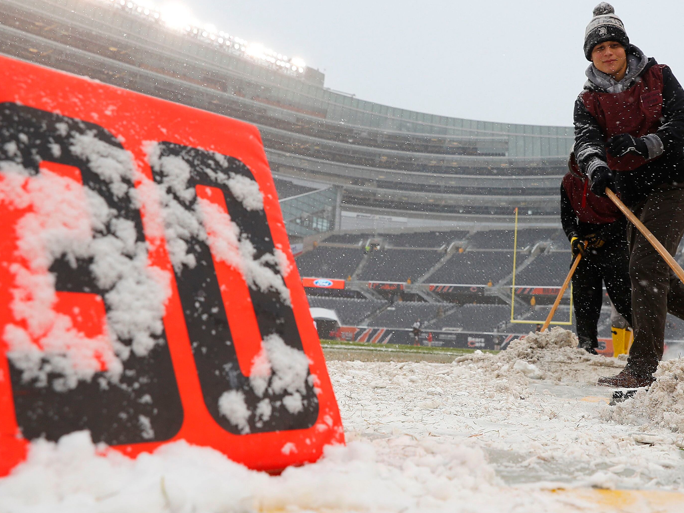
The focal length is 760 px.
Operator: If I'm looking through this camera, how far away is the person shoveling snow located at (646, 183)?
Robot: 3.38 m
